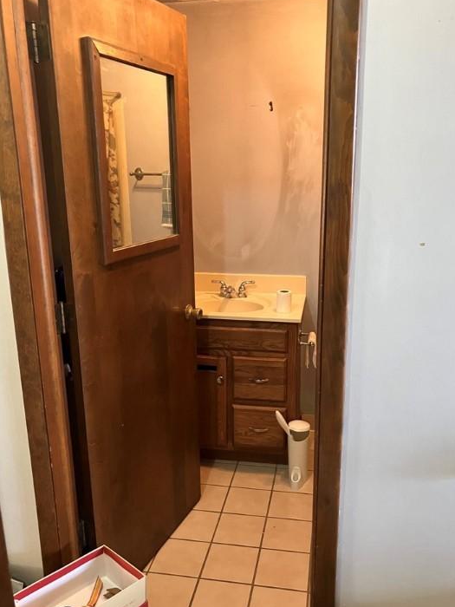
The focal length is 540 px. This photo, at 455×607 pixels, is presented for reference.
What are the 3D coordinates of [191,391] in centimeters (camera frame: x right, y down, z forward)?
(-15, 37, 227)

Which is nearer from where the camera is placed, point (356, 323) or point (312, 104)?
point (356, 323)

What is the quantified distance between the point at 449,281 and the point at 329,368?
319 millimetres

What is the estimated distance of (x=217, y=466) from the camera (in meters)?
2.77

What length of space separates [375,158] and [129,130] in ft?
3.24

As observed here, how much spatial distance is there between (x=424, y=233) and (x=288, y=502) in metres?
1.71

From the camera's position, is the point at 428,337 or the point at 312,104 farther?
the point at 312,104

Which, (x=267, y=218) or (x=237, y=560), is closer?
(x=237, y=560)

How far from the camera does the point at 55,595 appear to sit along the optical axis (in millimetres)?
1577

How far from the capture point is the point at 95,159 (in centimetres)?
157

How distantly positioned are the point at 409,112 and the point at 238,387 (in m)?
1.80

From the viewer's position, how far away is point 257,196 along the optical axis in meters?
2.95

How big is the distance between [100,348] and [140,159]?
67cm

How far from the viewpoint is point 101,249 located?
162cm

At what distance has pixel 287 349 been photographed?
2568 mm

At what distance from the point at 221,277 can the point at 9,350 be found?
5.70 feet

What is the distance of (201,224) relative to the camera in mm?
3052

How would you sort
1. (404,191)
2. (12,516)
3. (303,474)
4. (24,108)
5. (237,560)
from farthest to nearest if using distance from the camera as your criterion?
(303,474)
(237,560)
(12,516)
(24,108)
(404,191)

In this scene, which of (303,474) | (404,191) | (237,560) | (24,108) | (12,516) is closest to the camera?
(404,191)

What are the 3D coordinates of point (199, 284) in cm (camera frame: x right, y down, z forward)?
(-16, -11, 312)

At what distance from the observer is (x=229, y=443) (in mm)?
2736

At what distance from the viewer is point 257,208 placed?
2961 millimetres

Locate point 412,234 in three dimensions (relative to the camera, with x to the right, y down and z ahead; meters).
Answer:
(0.39, -0.14, 1.13)
